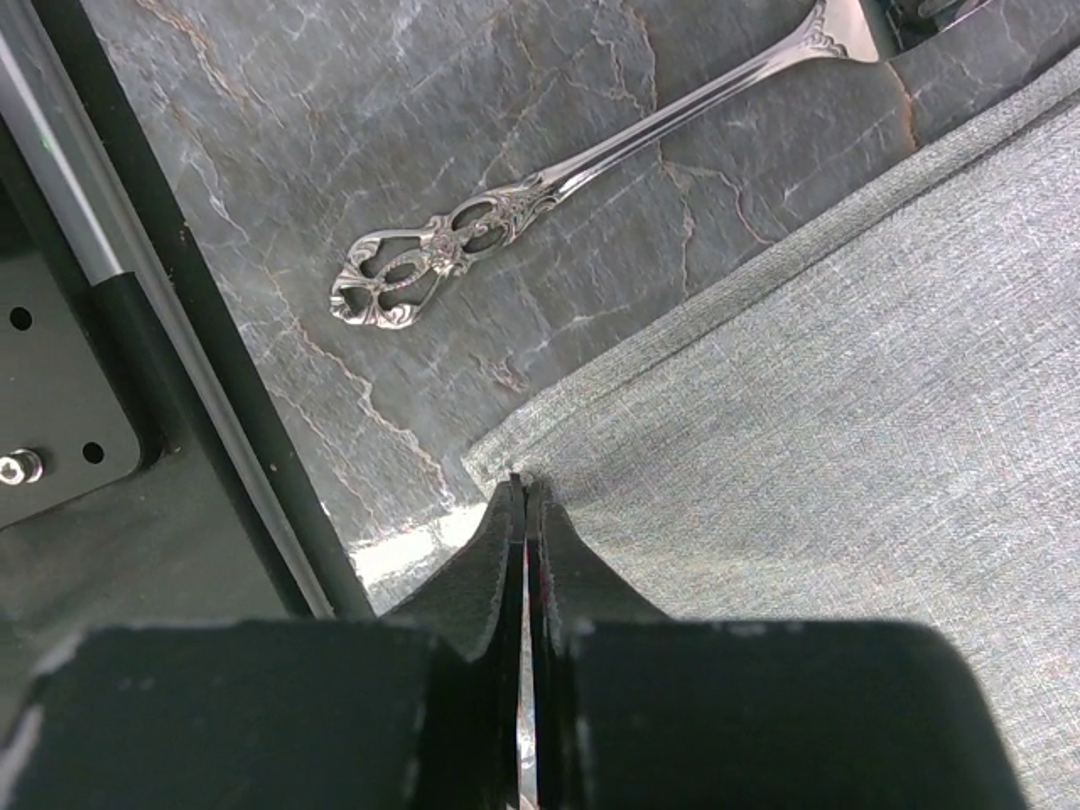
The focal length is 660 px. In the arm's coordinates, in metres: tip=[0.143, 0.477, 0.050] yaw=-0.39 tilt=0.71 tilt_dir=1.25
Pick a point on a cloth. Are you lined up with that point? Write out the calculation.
Cloth: pixel (841, 437)
Going straight down, the gripper lands at: (537, 463)
Error right in the image ≈ 0.080 m
Error up in the image ≈ 0.008 m
Image right, in the arm's axes = (cos(yaw), sin(yaw)) = (cos(-0.39), sin(-0.39)) = (0.925, -0.380)
Image up, in the arm's axes = (-sin(yaw), cos(yaw)) = (0.380, 0.925)
Move = error right × image right + error up × image up = 0.080 × (0.925, -0.380) + 0.008 × (0.380, 0.925) = (0.077, -0.023) m
Goal = tip + move = (0.143, 0.477) + (0.077, -0.023) = (0.220, 0.454) m
Length of the move = √(0.077² + (-0.023)²) = 0.080 m
Lined up (within 0.02 m)? 0.080 ≥ 0.02, so no
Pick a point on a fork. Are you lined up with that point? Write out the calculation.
Fork: pixel (868, 32)
Going straight down, the gripper lands at: (537, 463)
Error right in the image ≈ 0.080 m
Error up in the image ≈ 0.106 m
Image right, in the arm's axes = (cos(yaw), sin(yaw)) = (cos(-0.39), sin(-0.39)) = (0.925, -0.380)
Image up, in the arm's axes = (-sin(yaw), cos(yaw)) = (0.380, 0.925)
Move = error right × image right + error up × image up = 0.080 × (0.925, -0.380) + 0.106 × (0.380, 0.925) = (0.114, 0.068) m
Goal = tip + move = (0.143, 0.477) + (0.114, 0.068) = (0.257, 0.545) m
Length of the move = √(0.114² + 0.068²) = 0.133 m
Lined up (within 0.02 m)? 0.133 ≥ 0.02, so no
